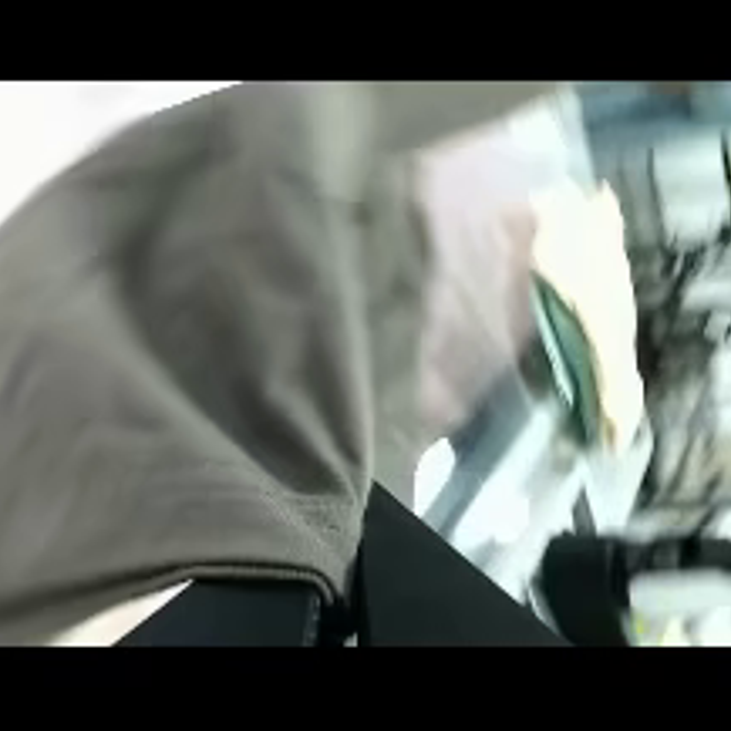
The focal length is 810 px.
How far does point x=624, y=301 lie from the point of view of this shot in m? roughly 1.04 m
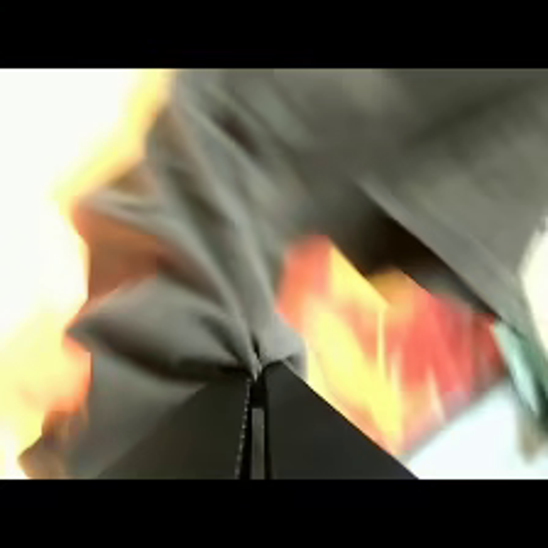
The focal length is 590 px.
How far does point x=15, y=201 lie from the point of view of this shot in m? roughly 0.47 m
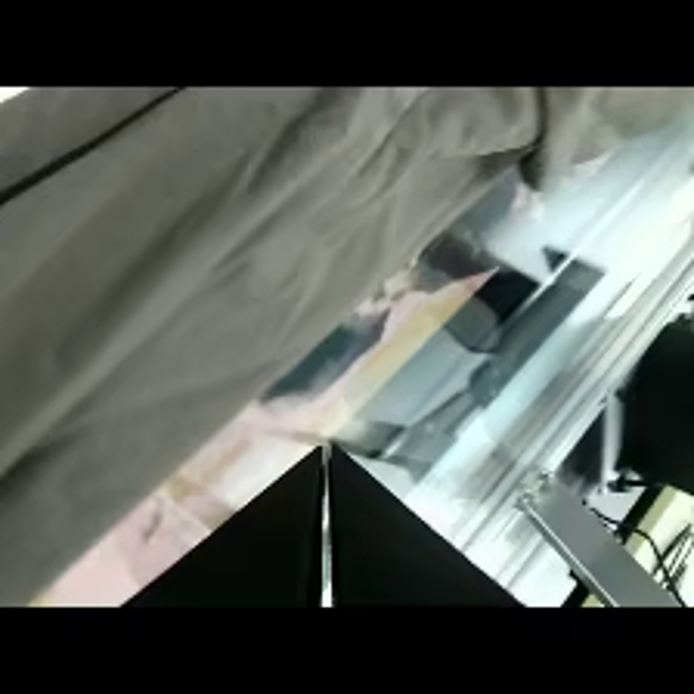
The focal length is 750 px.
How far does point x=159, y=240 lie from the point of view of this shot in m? roughly 0.24 m
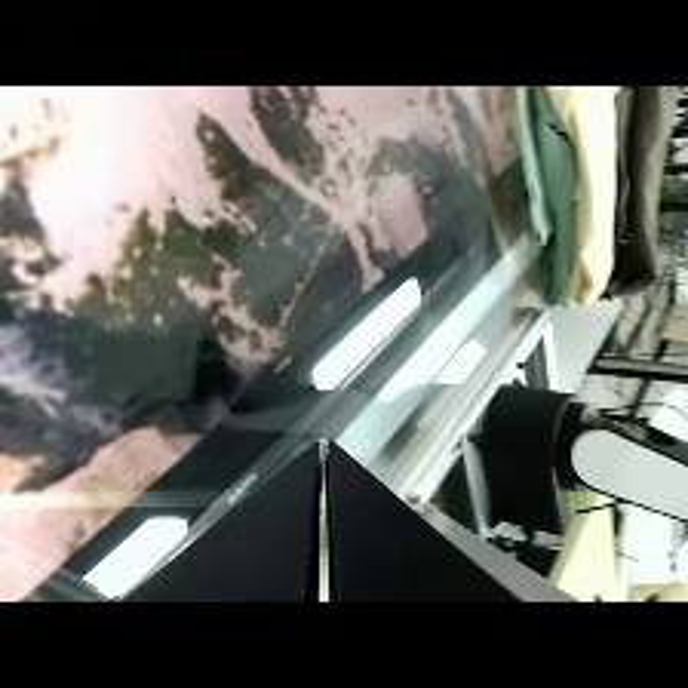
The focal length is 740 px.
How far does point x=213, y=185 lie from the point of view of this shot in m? roughly 0.42 m
